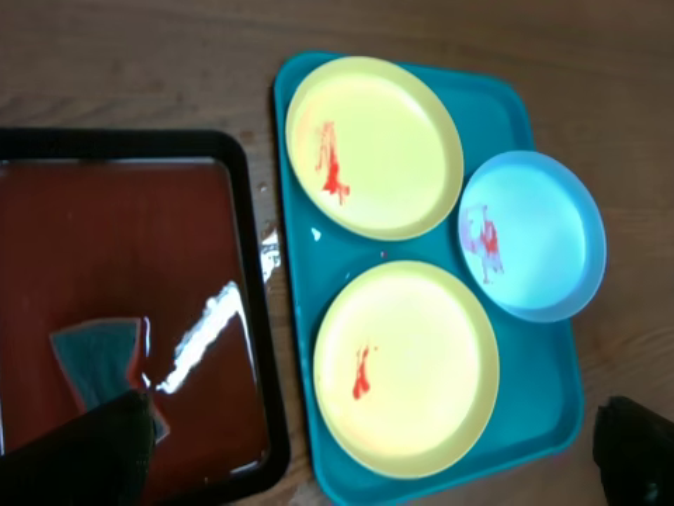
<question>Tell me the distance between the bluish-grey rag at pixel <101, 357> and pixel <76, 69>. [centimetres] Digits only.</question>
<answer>23.1</answer>
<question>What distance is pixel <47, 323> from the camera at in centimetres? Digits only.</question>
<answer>33.0</answer>
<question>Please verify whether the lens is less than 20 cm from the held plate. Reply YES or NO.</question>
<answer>held plate not visible</answer>
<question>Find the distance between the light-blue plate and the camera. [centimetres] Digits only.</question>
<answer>49.5</answer>
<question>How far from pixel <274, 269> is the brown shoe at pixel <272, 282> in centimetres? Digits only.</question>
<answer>brown shoe not visible</answer>
